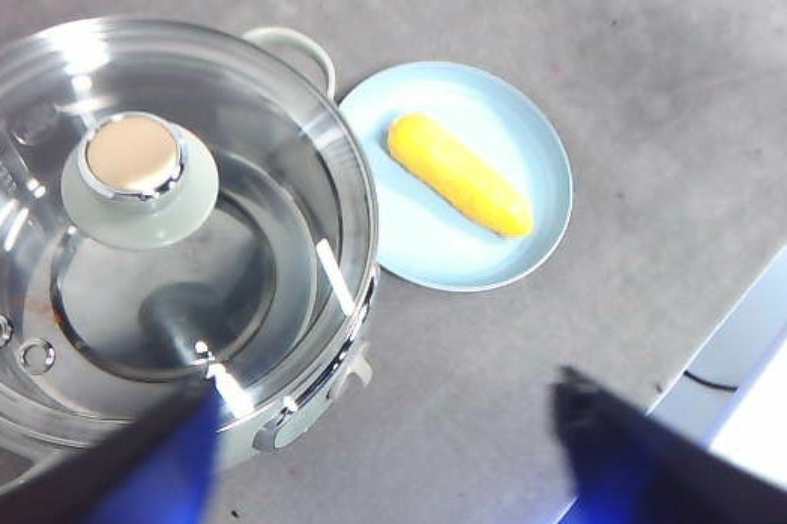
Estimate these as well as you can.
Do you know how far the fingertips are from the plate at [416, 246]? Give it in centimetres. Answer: 38.8 cm.
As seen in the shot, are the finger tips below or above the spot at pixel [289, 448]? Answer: In the shot, the finger tips are above the spot at pixel [289, 448].
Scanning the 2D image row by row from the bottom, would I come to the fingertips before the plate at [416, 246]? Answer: Yes.
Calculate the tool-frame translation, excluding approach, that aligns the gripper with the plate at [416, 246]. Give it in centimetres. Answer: Move the gripper 2.1 cm to the right and 10.5 cm down.
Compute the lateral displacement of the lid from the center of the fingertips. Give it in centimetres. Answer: About 11.9 cm to the left, I think.
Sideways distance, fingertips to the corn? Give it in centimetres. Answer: Roughly 5.5 cm to the right for the corn.
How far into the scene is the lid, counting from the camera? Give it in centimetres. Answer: 31.6 cm or so.
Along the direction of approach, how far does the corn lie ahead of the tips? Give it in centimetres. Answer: 38.8 cm or so.
